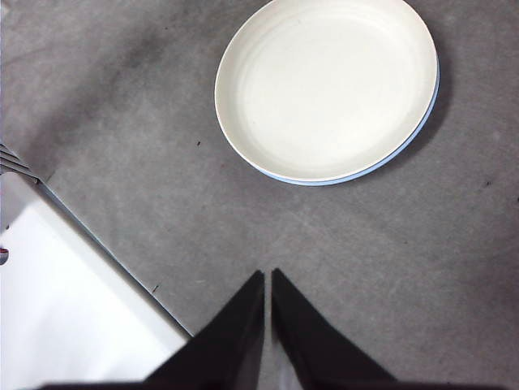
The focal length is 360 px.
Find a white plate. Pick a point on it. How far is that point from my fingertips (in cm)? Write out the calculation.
Where the fingertips would meet: pixel (268, 281), depth ≈ 12.3 cm
White plate: pixel (329, 85), depth ≈ 36.1 cm
Forward = object depth - fingertip depth = 36.1 - 12.3 = 23.8 cm
Right of the fingertips ≈ 6.2 cm
Down from the fingertips ≈ -13.6 cm
Straight-line distance = sqrt(forward^2 + right^2 + down^2) = sqrt(23.8^2 + 6.2^2 + (-13.6)^2) = 28.1 cm
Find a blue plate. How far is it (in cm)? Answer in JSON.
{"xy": [422, 122], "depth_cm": 29.7}
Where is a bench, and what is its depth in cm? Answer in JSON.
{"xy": [121, 122], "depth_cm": 45.1}
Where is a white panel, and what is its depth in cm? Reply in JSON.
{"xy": [73, 309], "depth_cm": 39.1}
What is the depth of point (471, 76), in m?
0.323
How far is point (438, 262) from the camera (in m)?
0.287
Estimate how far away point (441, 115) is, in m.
0.322
